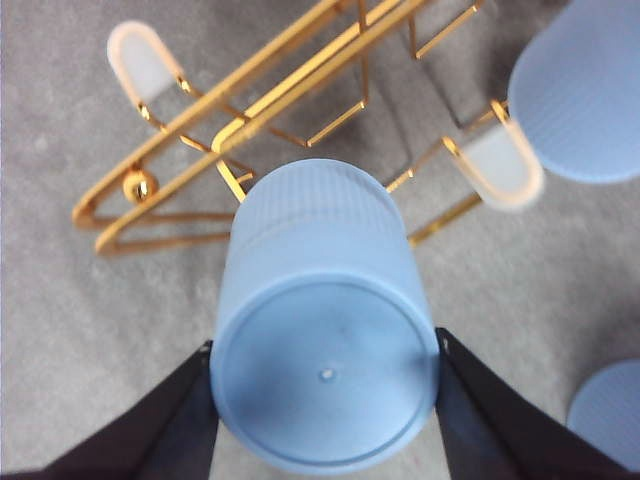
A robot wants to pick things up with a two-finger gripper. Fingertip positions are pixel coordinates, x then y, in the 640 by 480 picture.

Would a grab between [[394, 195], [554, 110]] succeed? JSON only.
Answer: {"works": true}

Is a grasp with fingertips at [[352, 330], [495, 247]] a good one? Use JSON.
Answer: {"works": false, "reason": "finger_hits_object"}

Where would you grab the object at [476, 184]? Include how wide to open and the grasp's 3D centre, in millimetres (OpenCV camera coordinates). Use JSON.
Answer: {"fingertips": [[431, 206], [540, 146]], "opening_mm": 43, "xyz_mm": [58, -23, 167]}

